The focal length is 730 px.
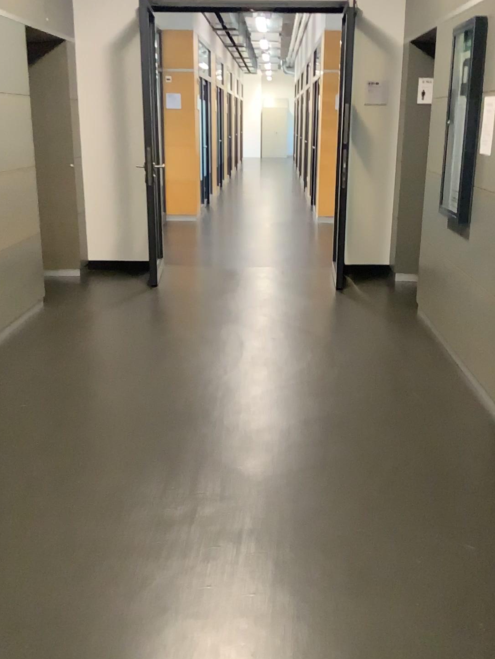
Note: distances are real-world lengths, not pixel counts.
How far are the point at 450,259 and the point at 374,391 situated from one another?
106cm

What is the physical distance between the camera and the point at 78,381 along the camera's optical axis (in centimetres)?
413

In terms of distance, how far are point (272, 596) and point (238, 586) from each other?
120 mm

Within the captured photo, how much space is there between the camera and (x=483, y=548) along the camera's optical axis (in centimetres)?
254

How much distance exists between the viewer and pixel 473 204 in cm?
403

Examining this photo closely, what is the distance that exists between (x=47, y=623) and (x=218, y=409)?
5.61 ft

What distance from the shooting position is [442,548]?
2.54 metres

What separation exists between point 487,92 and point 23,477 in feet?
9.80

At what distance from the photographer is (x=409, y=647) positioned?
2071 mm

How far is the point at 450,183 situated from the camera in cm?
444

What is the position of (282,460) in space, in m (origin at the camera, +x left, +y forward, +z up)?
(-0.16, 3.20, -0.57)

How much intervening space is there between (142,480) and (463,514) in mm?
1279

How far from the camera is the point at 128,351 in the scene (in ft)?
15.2

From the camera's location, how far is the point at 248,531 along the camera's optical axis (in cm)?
264

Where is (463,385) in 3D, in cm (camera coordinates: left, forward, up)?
(-121, 407, -31)

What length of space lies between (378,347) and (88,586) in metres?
2.85

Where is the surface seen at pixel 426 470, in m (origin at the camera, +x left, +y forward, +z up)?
(-0.76, 3.10, -0.60)

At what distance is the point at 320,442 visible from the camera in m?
3.37
